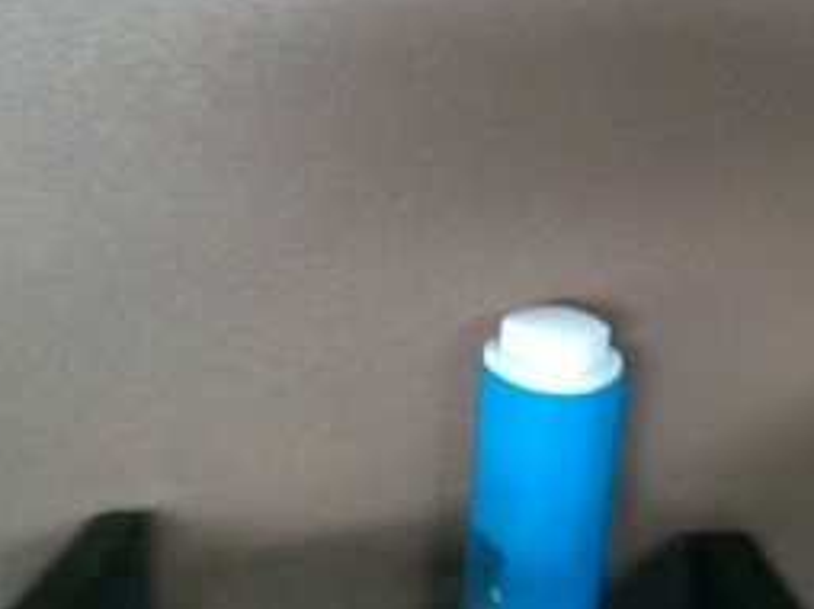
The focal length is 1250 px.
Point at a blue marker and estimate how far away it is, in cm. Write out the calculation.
Pixel: (536, 600)
Edges: (463, 591), (597, 605)
Size in the image = sqrt((597 - 463)^2 + (605 - 591)^2) = 135 px
True size: about 1.5 cm
Depth = focal length * true size / size in the image = 1250 * 1.5 / 135 = 13.9 cm
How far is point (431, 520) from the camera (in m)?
0.147
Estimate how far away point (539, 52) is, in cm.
13.9
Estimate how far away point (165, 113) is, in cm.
14.2
